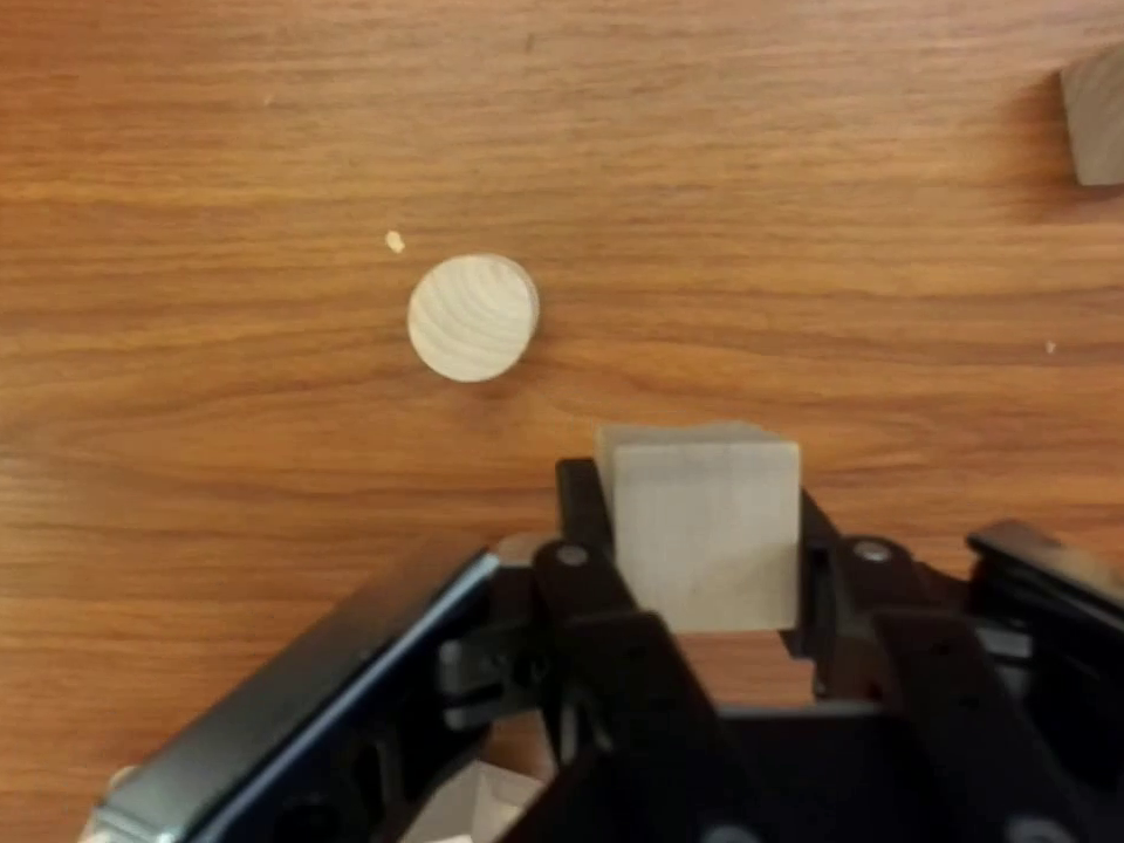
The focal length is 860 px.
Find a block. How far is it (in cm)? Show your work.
Location: (707, 534)
Edge pixels: (613, 530), (799, 526)
Apparent size = sqrt((799 - 613)**2 + (530 - 526)**2) = 186 px
Physical size ~ 3.1 cm
Distance = focal length * physical size / apparent size = 860 * 3.1 / 186 = 14.3 cm
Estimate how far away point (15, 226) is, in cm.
24.3
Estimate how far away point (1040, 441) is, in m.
0.23
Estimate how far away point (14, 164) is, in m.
0.24
